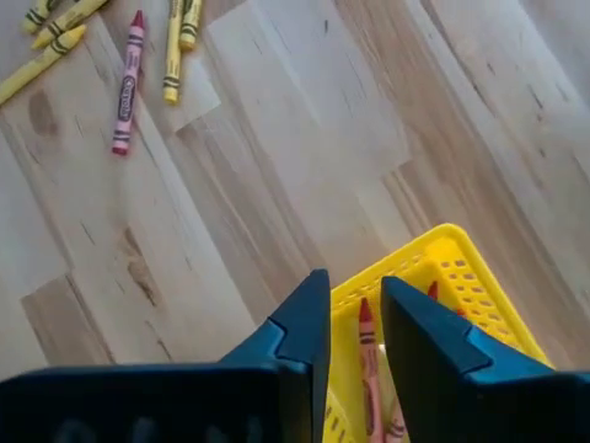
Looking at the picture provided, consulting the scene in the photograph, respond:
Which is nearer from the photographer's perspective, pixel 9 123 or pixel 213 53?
pixel 213 53

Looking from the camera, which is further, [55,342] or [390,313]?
[55,342]

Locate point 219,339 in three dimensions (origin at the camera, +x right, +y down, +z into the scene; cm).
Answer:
(-4.4, 7.0, 24.1)

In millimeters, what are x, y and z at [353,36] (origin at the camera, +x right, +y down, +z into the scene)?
(35, -110, 235)

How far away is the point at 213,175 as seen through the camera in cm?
24.8

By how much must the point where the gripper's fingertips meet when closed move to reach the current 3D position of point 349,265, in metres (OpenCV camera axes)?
(0.012, 0.006, 0.120)

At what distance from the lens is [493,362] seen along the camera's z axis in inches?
2.36

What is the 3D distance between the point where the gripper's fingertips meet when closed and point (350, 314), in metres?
0.120

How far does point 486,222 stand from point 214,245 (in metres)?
0.158

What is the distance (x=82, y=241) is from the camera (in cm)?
26.3

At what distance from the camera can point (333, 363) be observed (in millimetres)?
224

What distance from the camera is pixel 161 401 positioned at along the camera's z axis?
3.7 cm

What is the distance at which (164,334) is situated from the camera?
0.816ft

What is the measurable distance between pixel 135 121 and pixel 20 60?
0.096 metres

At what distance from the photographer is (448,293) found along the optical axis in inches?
8.35

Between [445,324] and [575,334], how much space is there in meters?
0.181

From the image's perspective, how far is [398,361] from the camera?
87 millimetres

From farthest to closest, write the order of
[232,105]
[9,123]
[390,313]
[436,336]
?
[9,123]
[232,105]
[390,313]
[436,336]

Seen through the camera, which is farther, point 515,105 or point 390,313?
point 515,105

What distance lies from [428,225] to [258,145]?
110 mm

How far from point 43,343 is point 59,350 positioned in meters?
0.012

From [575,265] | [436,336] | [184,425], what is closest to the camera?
[184,425]

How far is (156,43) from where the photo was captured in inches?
10.25

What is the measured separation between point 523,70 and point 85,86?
0.269 meters

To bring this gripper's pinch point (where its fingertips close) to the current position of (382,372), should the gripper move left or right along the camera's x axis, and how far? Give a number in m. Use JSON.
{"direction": "right", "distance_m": 0.029}

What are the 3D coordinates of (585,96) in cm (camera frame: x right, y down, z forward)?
(16.0, -6.9, 20.6)

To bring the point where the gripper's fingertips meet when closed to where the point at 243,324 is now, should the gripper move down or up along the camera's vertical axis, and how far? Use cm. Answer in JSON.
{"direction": "down", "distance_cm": 4.2}
